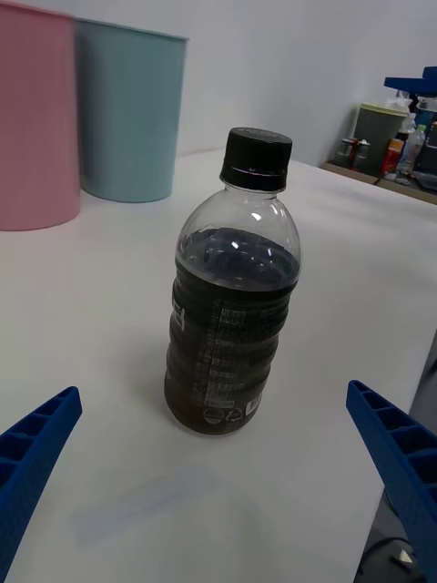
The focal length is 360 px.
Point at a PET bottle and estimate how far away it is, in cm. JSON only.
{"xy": [232, 301], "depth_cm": 17.5}
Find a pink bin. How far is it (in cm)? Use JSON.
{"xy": [31, 119], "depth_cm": 37.6}
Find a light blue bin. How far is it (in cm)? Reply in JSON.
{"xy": [127, 114], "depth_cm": 48.2}
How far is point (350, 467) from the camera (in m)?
0.232
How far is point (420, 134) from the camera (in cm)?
156.9
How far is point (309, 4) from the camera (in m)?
0.936
